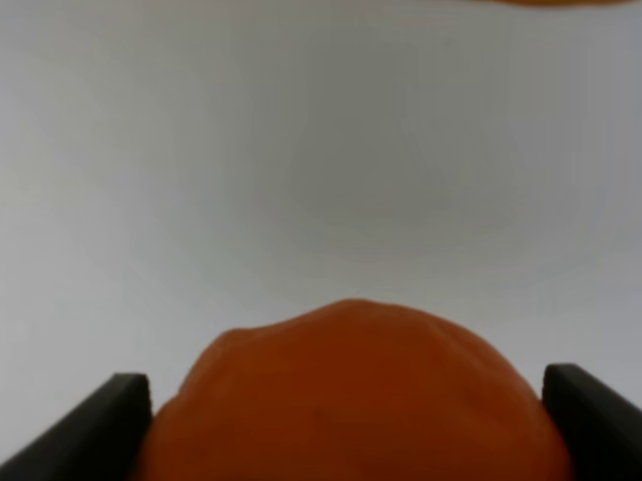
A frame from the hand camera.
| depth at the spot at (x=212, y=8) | 20 cm |
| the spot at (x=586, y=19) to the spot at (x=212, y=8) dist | 12 cm |
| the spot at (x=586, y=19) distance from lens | 20 cm |
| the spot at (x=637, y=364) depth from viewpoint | 23 cm |
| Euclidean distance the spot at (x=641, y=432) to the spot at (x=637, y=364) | 15 cm |
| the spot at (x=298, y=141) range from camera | 21 cm |
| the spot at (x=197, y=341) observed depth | 22 cm |
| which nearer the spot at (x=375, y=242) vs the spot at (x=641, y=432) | the spot at (x=641, y=432) |
